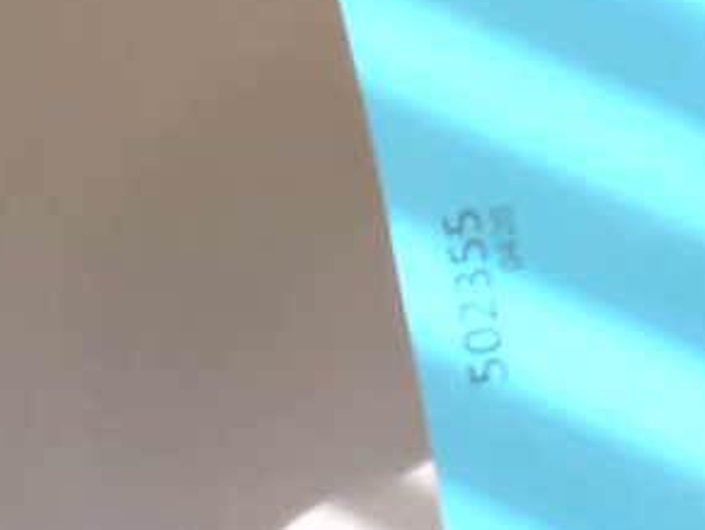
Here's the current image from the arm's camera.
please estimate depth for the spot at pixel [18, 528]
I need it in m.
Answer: ~0.199 meters
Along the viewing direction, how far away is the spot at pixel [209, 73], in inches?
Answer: ~7.8 inches
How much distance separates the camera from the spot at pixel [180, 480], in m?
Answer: ~0.215 meters
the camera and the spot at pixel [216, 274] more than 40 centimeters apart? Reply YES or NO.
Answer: NO
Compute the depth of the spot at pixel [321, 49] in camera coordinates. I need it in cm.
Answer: ~20.3 centimeters
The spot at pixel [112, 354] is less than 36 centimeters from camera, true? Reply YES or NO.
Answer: YES
